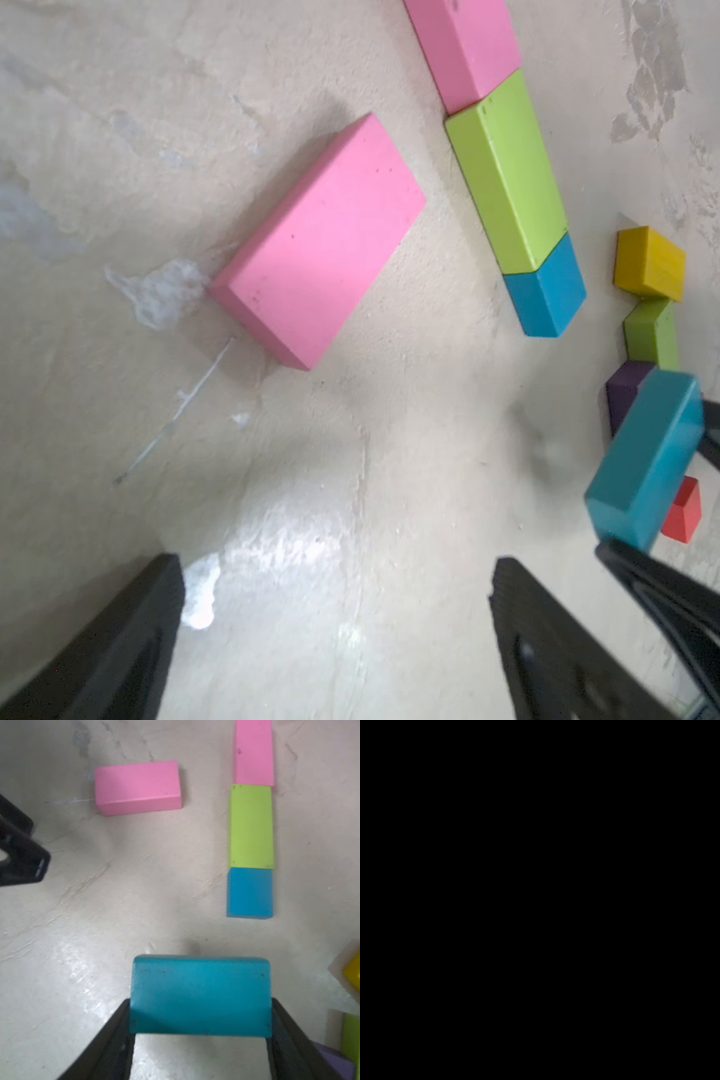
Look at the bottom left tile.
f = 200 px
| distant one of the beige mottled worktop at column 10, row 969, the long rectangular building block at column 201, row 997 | the beige mottled worktop |
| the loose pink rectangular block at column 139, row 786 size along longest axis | 61 millimetres |
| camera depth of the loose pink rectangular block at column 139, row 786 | 147 millimetres |
